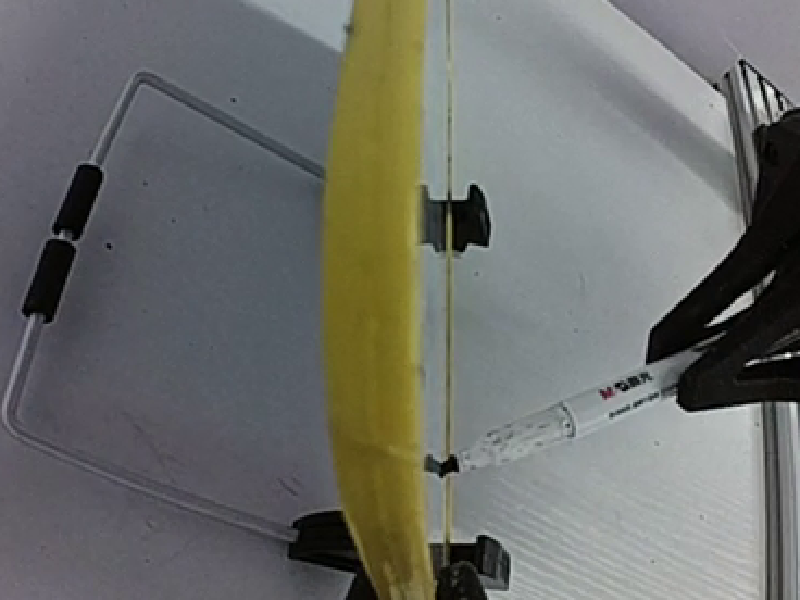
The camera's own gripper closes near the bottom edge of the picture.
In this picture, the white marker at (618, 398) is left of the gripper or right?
Right.
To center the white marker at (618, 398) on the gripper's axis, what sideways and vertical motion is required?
Right 4.6 cm and down 2.5 cm.
